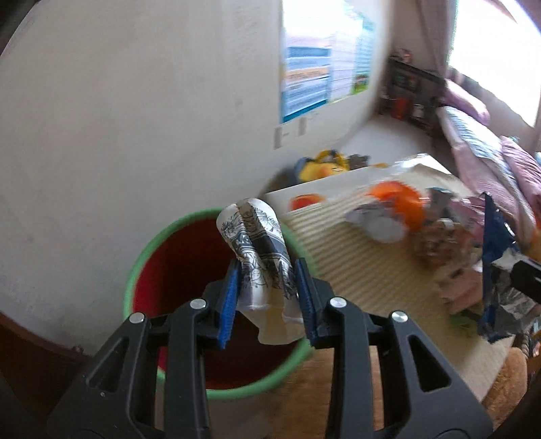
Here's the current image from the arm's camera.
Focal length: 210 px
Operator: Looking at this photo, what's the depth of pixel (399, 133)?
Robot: Maybe 163.8 cm.
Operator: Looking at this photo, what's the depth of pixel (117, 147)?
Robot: Maybe 30.0 cm.
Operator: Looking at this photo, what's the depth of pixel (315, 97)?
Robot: Maybe 78.8 cm.
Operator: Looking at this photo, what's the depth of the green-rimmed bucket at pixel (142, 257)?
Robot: Maybe 24.3 cm.
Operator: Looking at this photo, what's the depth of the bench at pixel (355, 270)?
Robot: Maybe 25.7 cm.
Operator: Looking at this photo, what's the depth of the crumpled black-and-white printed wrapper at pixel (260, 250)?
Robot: Maybe 11.9 cm.
